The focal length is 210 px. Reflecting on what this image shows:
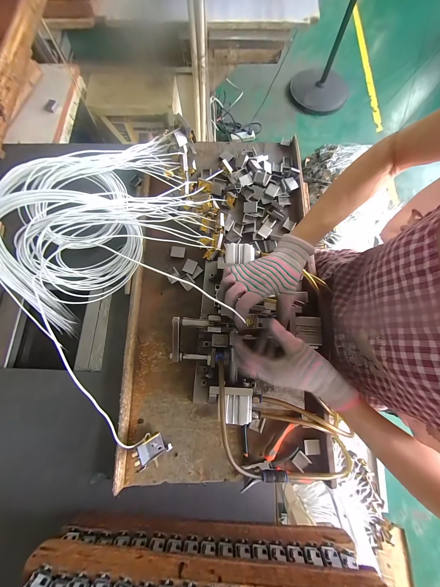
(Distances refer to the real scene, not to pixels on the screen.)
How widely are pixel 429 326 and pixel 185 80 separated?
105.8 centimetres

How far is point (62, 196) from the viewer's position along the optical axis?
32.0 cm

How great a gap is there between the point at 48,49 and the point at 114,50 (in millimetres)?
211

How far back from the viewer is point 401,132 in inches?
12.00

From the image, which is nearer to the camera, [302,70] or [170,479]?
[170,479]

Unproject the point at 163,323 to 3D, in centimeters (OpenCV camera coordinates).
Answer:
(-12.4, 6.5, 45.1)

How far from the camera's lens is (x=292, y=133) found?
159.7 cm

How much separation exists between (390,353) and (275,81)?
6.705 feet

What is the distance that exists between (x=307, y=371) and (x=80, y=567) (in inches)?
15.94

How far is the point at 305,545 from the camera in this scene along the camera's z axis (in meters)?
0.344

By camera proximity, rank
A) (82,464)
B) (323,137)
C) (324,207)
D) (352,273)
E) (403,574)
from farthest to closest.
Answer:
(323,137) → (403,574) → (82,464) → (352,273) → (324,207)

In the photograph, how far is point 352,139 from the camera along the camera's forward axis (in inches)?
65.11

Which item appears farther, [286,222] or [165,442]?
[286,222]

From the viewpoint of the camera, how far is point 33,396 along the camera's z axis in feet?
1.420

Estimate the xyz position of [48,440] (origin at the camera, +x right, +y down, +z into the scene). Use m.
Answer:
(-0.371, 0.316, 0.447)

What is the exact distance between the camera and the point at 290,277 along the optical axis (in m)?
0.314

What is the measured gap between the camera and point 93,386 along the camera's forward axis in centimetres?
43.5

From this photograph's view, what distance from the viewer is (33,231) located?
32.3 cm

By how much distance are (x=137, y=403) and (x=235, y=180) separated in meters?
0.559

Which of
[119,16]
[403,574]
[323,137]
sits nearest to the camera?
[119,16]

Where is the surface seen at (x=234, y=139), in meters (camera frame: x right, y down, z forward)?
(0.103, -1.099, 1.478)

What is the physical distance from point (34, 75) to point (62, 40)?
0.250 meters

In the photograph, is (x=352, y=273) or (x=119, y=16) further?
(x=119, y=16)
